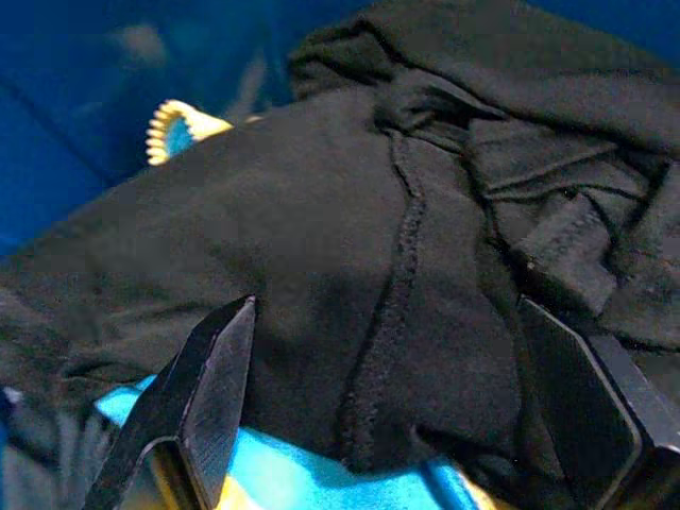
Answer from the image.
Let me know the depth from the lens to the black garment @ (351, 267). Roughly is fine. 11 centimetres
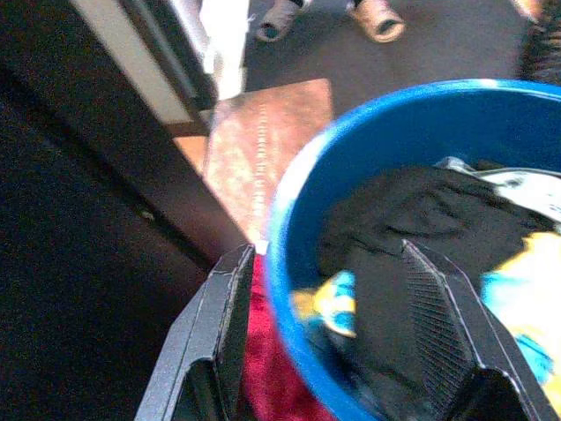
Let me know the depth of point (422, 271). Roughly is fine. 10 centimetres
